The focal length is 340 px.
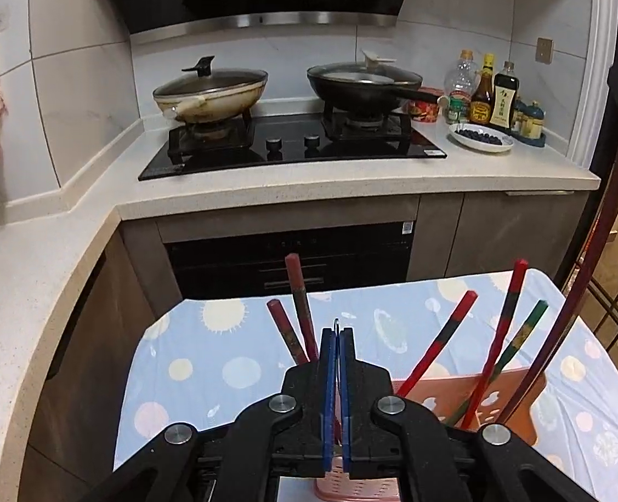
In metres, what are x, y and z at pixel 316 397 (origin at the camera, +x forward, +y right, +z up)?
(0.087, 0.002, -0.040)

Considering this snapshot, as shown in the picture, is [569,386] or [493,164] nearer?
[569,386]

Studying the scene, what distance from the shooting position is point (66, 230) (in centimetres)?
55.9

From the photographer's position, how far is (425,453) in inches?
2.34

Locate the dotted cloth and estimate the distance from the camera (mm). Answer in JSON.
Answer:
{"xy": [205, 360], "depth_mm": 402}

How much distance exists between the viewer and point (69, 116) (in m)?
0.61

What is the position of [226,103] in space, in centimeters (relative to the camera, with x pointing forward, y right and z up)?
(75.3, -20.8, 35.9)

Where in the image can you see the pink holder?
(512, 393)

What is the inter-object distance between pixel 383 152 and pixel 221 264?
1.563ft

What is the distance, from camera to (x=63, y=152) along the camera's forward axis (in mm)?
604

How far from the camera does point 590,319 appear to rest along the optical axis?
2.971 ft

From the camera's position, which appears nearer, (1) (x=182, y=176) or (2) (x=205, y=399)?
(2) (x=205, y=399)

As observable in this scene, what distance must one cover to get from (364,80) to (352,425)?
82.2 cm

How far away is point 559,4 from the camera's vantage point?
667 mm

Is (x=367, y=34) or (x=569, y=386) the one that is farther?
(x=367, y=34)

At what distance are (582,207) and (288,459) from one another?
1166mm

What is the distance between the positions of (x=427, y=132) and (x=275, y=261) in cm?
61.4

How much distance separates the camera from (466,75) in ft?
3.33

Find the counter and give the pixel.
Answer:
(35, 289)

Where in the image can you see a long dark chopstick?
(584,278)

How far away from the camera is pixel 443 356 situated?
0.40 metres
